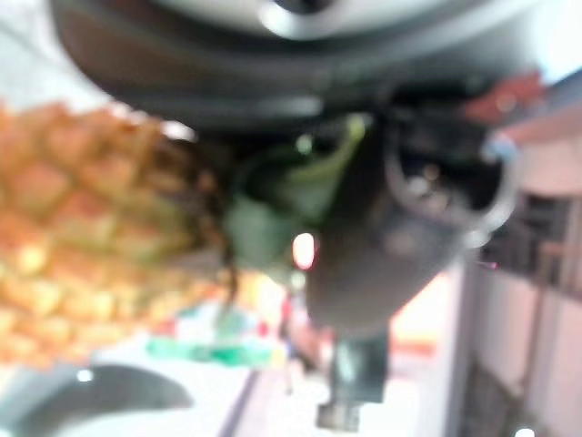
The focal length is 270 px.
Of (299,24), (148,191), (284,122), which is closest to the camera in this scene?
(299,24)

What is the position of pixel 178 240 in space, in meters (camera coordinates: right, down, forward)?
(-0.043, 0.004, 0.094)

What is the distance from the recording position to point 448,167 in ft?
0.23

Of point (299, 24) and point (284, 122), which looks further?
point (284, 122)

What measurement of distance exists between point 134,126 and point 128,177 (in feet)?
0.07

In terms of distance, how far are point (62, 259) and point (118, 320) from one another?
2.7 cm

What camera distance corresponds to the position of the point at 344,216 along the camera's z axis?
0.216ft

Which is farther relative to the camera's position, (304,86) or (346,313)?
(346,313)

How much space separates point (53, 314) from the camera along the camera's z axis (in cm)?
8.7

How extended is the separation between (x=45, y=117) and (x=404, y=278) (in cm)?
12.3

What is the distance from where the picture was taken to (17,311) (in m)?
0.08

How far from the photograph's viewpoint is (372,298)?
0.07 metres

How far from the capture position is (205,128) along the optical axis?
64mm

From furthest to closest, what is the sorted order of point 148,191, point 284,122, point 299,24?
point 148,191 > point 284,122 > point 299,24

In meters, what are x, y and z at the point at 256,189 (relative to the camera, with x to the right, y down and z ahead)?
(-0.015, -0.012, 0.087)

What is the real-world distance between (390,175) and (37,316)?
11.1cm

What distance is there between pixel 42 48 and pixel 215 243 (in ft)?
0.98

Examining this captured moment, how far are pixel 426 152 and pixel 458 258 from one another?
2.3cm

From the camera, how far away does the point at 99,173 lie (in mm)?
86

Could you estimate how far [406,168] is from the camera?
69 millimetres

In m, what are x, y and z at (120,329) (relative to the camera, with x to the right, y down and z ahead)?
(-0.065, 0.035, 0.096)

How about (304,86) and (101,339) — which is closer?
(304,86)

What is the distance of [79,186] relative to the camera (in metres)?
0.08
